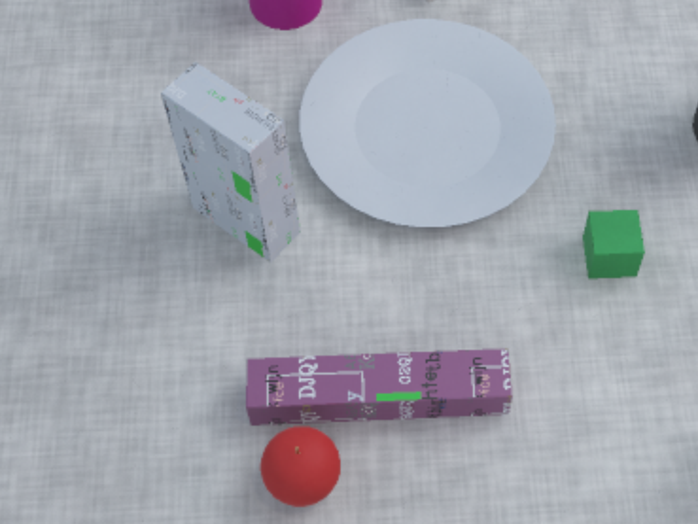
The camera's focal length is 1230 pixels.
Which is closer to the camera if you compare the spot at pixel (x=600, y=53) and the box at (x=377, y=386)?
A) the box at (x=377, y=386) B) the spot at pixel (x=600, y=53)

A

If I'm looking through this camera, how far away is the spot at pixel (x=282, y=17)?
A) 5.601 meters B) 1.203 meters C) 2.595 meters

B

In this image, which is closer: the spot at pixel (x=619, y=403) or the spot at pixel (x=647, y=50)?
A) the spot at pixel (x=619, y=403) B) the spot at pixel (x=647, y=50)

A

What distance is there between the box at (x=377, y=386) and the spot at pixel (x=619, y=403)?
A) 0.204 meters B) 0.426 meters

A

